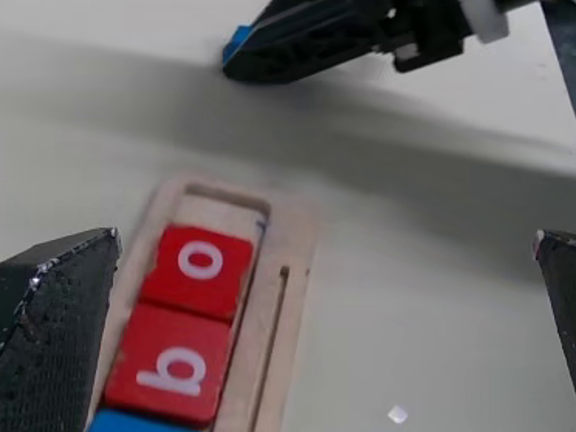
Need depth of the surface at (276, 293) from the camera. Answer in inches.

8.1 inches

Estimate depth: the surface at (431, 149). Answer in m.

0.267 meters

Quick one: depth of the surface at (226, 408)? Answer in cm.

17.7 centimeters

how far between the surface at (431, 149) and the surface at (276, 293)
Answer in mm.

105 millimeters

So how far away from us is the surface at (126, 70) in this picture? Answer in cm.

26.3 centimeters

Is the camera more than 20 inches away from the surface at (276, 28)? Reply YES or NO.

NO

